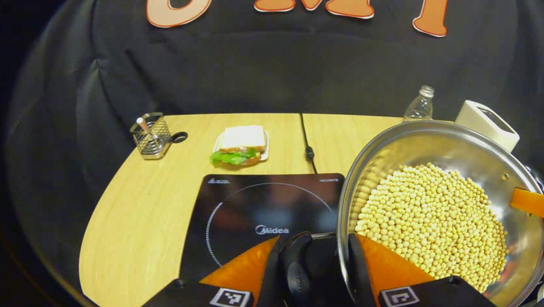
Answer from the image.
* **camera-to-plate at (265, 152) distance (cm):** 50.9
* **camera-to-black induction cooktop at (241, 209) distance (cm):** 33.0
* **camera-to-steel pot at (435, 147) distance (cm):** 20.7
